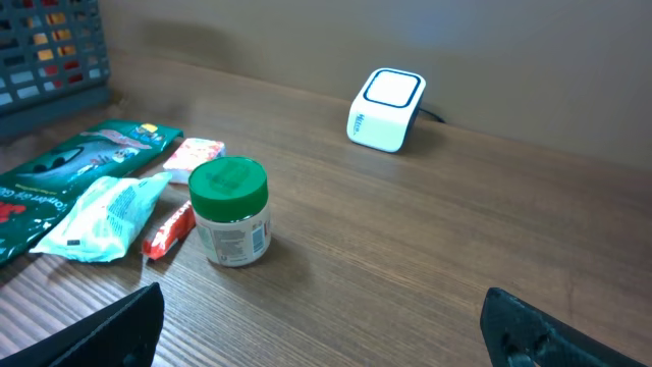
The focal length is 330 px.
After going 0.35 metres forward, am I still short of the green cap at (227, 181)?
nope
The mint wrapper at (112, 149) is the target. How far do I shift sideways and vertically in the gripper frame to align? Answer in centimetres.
It's 27.6 centimetres to the left and 6.7 centimetres down in the gripper's frame.
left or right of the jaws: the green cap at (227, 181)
Easy: left.
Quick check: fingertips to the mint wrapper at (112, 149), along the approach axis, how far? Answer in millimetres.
Around 332 millimetres forward.
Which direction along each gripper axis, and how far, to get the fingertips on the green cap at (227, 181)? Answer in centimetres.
The fingertips will meet the green cap at (227, 181) after a gripper-frame move of 8.0 centimetres to the left, 4.2 centimetres down and 17.7 centimetres forward.
